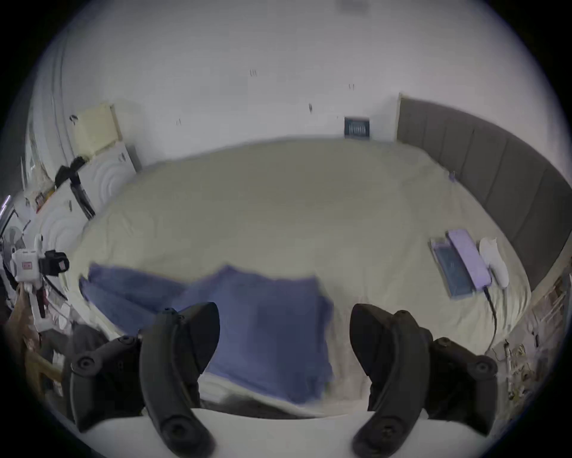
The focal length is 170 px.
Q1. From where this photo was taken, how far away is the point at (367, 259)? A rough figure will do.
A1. 28 centimeters.

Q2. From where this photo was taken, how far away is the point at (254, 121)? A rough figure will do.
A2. 96 centimeters.

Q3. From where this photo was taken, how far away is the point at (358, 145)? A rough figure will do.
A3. 74 centimeters.

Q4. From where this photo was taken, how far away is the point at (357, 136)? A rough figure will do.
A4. 97 centimeters.

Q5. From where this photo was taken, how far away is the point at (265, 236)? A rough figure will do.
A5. 35 centimeters.

